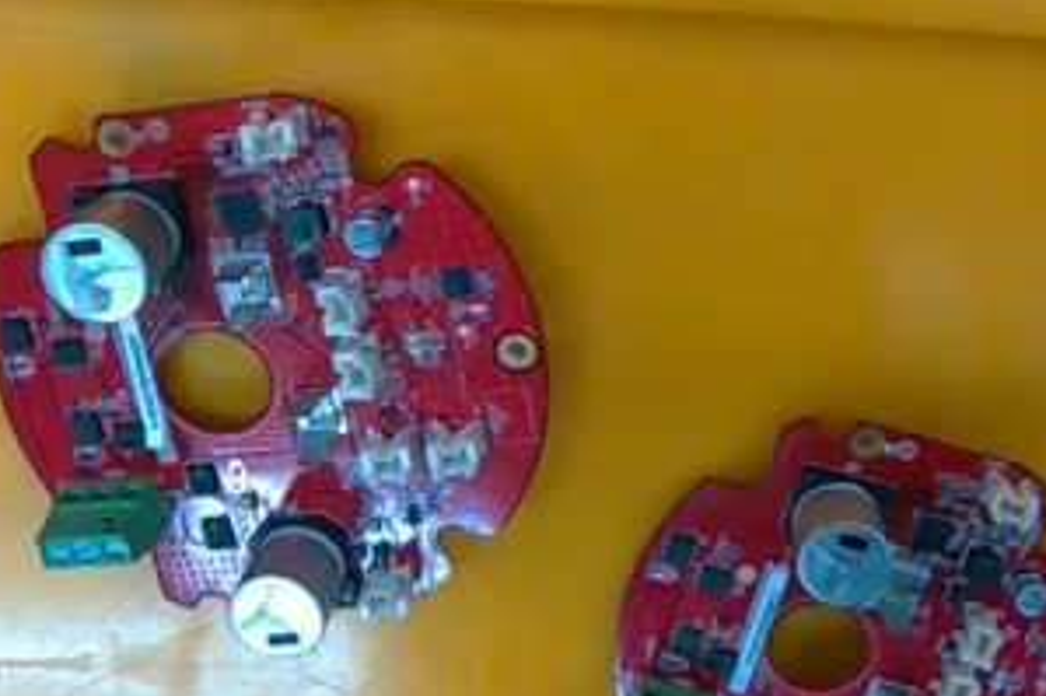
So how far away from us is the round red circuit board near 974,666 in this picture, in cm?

About 25 cm

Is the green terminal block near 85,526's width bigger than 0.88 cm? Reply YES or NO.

YES

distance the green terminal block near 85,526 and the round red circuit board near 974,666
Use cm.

About 16 cm

